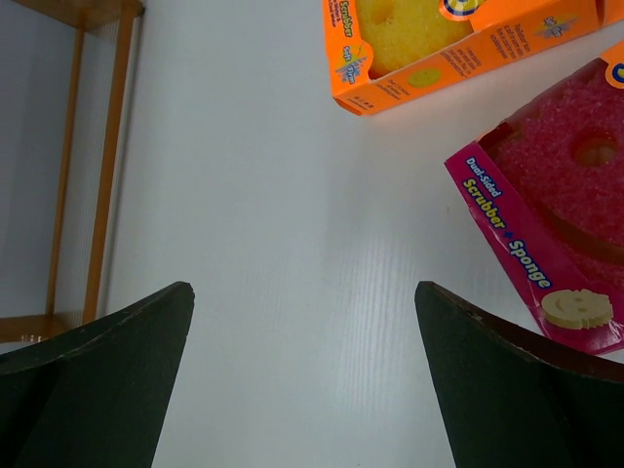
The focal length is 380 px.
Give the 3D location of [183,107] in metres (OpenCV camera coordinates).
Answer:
(-0.143, -0.144, 0.423)

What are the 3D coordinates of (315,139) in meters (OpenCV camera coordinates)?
(0.003, -0.075, 0.296)

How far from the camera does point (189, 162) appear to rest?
0.410 metres

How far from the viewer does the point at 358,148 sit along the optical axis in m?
0.270

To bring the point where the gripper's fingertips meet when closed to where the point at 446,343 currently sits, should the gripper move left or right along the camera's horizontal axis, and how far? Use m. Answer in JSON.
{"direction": "right", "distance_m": 0.045}

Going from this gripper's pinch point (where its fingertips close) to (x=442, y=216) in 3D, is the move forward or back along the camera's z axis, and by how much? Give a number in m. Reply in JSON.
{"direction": "forward", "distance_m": 0.080}

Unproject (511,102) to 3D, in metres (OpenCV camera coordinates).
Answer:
(0.109, -0.073, 0.207)

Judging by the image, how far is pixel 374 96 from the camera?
0.235m

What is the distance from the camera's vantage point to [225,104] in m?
0.373

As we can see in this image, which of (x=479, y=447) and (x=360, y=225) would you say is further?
(x=360, y=225)

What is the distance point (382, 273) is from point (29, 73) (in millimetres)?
715

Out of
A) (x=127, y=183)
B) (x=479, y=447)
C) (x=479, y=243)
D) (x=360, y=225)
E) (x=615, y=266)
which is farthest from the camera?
(x=127, y=183)

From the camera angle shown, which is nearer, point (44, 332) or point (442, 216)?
point (442, 216)

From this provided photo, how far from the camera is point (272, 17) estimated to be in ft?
1.102

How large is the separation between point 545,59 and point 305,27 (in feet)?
0.611

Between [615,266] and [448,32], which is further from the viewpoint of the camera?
[448,32]

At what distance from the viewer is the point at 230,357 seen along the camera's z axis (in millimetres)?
351

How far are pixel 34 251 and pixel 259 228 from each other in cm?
52.6

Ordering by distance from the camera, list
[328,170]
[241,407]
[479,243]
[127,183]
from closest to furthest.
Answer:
1. [479,243]
2. [328,170]
3. [241,407]
4. [127,183]

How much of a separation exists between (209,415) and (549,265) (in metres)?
0.331

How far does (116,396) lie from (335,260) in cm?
19.8

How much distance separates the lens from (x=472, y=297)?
0.705ft

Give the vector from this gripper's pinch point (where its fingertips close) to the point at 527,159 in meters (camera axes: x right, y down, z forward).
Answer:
(0.098, -0.054, 0.016)

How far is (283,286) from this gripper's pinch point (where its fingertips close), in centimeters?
16.5

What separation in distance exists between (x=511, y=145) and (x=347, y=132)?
0.130 m

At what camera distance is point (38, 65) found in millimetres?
629

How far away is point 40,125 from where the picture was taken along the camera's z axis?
63.3 centimetres
